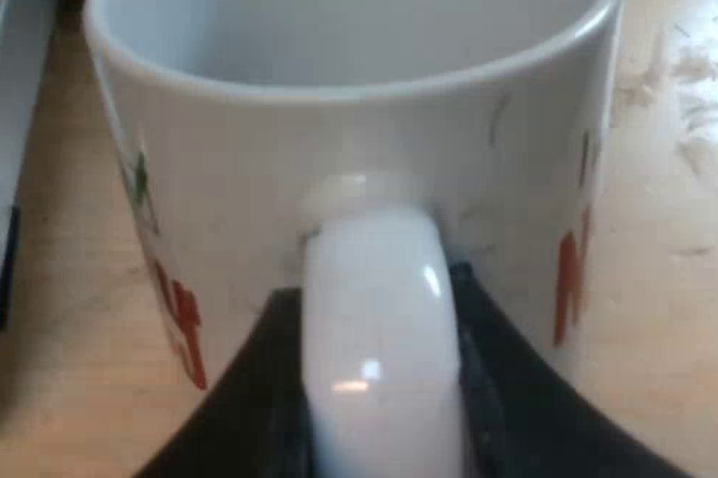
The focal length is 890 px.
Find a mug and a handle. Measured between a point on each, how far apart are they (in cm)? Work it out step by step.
Mug: pixel (318, 127), depth ~ 10.5 cm
Handle: pixel (379, 314), depth ~ 9.3 cm
Gap in the image plane ~ 2.1 cm
Depth gap = 10.5 - 9.3 = 1.2 cm
Total distance = sqrt(gap in the image plane**2 + depth gap**2) = sqrt(2.1**2 + 1.2**2) = 2.4 cm
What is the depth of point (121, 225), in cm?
23.5
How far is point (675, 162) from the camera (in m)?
0.259
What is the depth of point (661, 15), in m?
0.303
